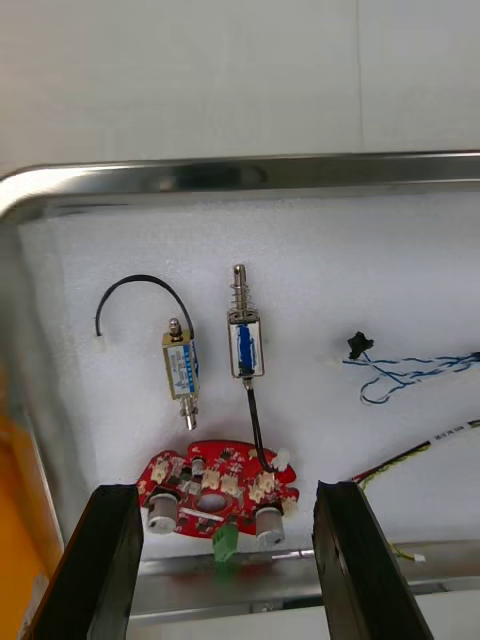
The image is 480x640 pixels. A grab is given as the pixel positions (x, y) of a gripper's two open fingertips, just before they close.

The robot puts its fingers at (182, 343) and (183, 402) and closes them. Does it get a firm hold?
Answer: No

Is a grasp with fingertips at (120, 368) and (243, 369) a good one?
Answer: No

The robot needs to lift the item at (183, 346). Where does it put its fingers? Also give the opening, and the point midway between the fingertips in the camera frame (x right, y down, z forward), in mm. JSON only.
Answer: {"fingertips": [[150, 374], [215, 373]], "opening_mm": 33, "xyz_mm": [-24, 32, 198]}

